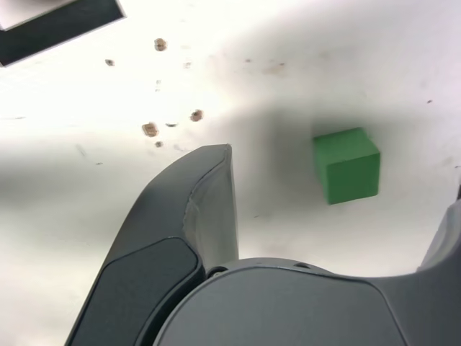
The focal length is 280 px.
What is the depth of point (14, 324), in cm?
40.2
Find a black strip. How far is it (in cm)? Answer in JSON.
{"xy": [82, 16], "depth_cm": 17.8}
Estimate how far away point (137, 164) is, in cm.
24.4
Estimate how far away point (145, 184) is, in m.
0.258
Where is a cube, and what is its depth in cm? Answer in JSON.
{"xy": [348, 158], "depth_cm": 20.0}
